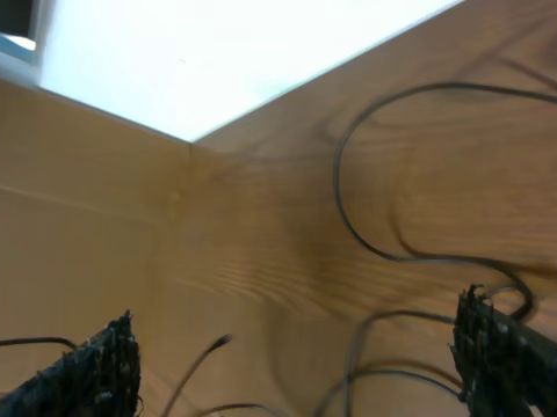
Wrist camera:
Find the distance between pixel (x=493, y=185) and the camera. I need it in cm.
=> I'd estimate 32.3 cm.
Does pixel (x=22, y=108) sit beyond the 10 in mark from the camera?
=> Yes
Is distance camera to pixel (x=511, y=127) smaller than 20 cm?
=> No
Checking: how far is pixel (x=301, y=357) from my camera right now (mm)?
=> I'd estimate 460 mm.
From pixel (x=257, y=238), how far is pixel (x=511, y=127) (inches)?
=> Estimated: 15.2 in.
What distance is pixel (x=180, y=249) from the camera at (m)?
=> Maybe 0.844 m.
